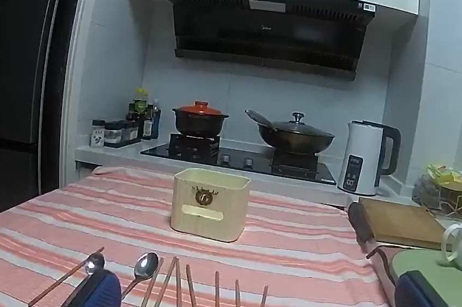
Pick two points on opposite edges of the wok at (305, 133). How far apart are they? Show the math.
Physical size ≈ 30.0 cm
Opposite edges: (259, 131), (333, 135)
Size in pixels = √((333 - 259)² + (135 - 131)²) = 74 px
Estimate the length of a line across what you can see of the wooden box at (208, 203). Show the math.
Physical size ≈ 16.7 cm
Opposite edges: (172, 198), (246, 210)
Size in pixels = √((246 - 172)² + (210 - 198)²) = 75 px
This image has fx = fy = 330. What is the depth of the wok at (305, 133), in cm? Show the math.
Distance from the camera = focal length × physical size / size in pixels = 330 × 30.0 / 74 = 133.8 cm
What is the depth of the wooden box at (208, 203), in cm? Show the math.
Distance from the camera = focal length × physical size / size in pixels = 330 × 16.7 / 75 = 73.5 cm
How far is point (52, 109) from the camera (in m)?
1.07
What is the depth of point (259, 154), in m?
1.58
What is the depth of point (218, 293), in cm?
51.7
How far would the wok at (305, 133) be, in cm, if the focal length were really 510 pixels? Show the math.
Distance from the camera = focal length × physical size / size in pixels = 510 × 30.0 / 74 = 206.8 cm
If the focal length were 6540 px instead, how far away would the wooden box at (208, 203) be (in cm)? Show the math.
Distance from the camera = focal length × physical size / size in pixels = 6540 × 16.7 / 75 = 1456.2 cm
